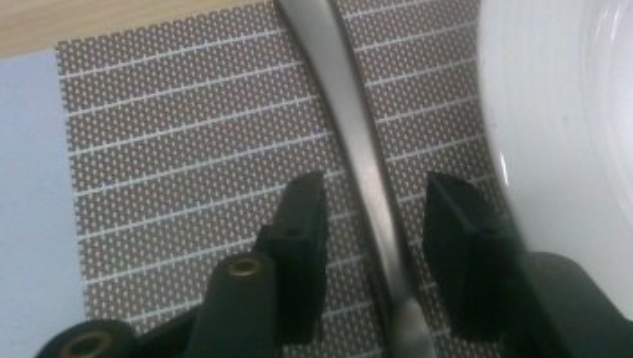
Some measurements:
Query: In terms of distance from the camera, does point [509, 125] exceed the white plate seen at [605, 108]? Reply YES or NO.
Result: NO.
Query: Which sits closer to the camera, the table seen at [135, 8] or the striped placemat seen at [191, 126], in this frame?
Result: striped placemat
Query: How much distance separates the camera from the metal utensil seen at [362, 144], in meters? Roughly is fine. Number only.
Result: 0.10
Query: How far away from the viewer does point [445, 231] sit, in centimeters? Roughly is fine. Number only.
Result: 8
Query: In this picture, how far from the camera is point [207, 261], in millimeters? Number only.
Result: 110
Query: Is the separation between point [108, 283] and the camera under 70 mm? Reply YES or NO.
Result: NO.
